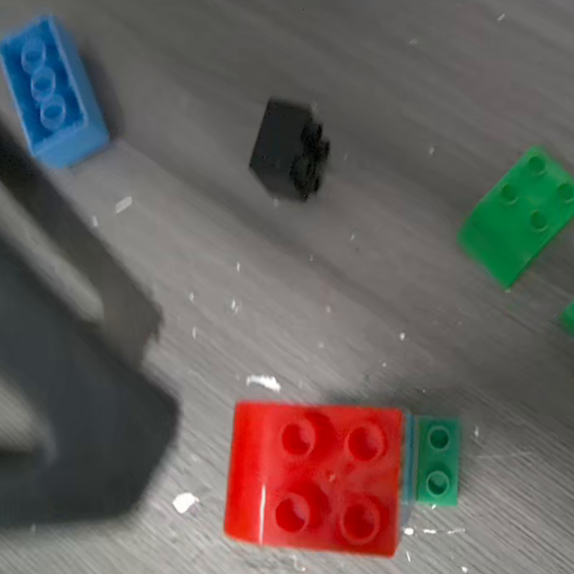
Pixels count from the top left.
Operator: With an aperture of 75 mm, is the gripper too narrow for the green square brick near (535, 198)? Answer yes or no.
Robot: No.
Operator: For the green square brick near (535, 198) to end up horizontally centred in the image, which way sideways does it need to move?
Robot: Left.
